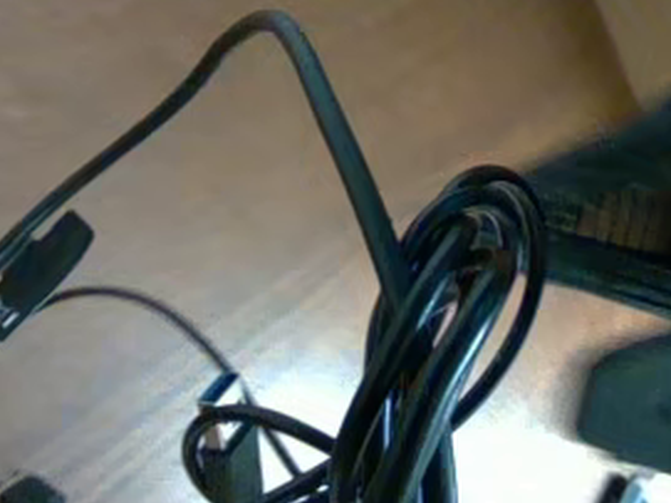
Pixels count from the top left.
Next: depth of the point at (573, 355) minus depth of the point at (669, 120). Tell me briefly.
21.1 inches more distance.

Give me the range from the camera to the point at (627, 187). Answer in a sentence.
It's roughly 6.4 inches from the lens.

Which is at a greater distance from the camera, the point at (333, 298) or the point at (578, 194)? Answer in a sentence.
It's the point at (333, 298).

